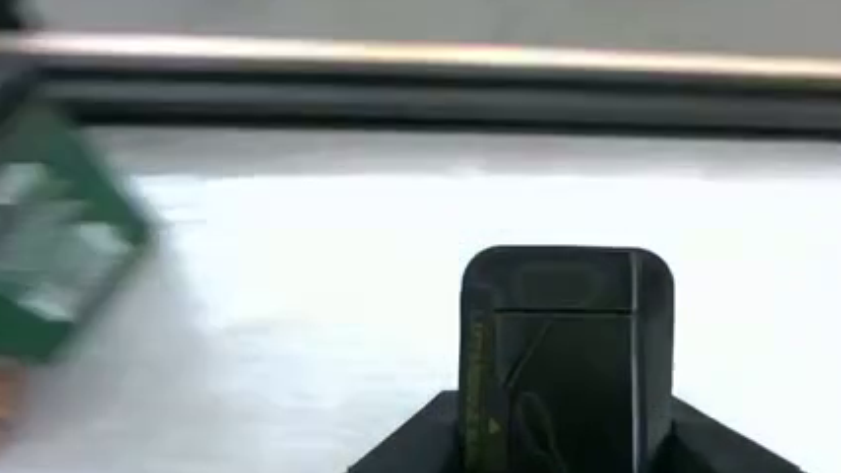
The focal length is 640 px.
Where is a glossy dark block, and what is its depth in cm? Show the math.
Pixel: (564, 418)
Endpoints: (461, 448), (658, 453)
Span in pixels = √((658 - 461)² + (453 - 448)²) = 197 px
True span ≈ 2.6 cm
Distance from the camera = focal length × true span / span in pixels = 640 × 2.6 / 197 = 8.4 cm
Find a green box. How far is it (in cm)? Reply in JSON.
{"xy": [18, 239], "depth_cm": 16.8}
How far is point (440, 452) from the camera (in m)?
0.082
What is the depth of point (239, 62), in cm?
24.1
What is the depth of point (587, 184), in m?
0.252
